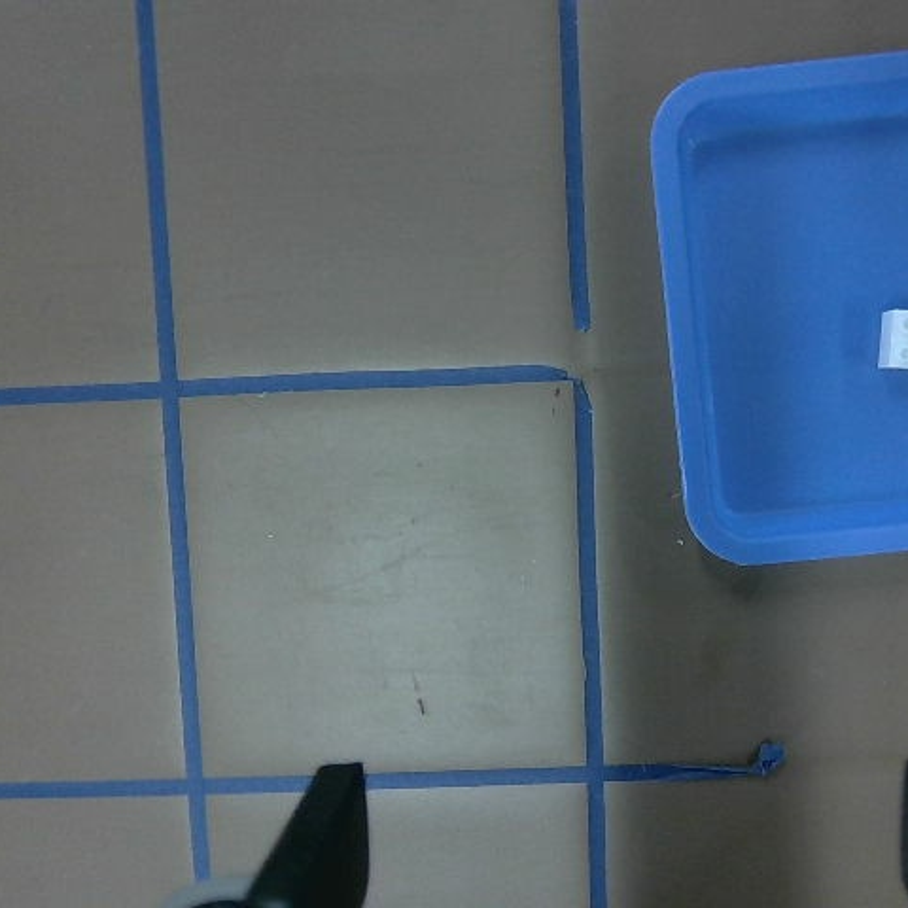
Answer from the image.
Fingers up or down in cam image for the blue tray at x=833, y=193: up
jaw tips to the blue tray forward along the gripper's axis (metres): 0.357
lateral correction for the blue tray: right
